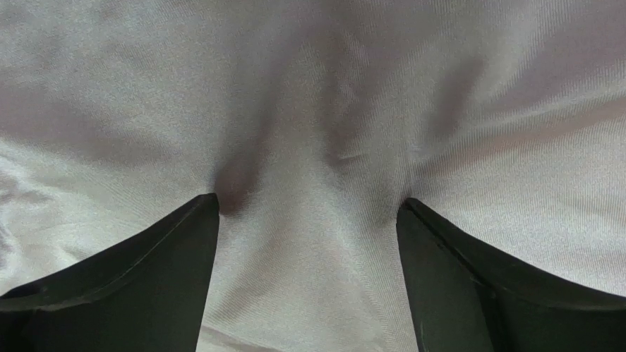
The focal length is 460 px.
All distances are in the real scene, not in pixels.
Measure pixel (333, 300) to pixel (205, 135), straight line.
0.083 m
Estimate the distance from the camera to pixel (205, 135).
0.142 m
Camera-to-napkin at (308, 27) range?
0.121 m
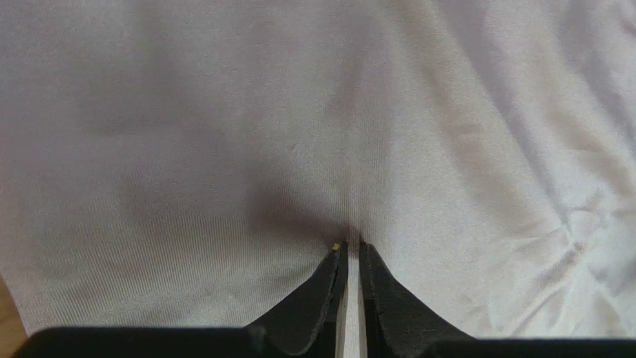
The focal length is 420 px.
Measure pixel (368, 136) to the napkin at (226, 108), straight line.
0.047 m
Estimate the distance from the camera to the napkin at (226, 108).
0.121 m
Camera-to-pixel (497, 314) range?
0.201 m
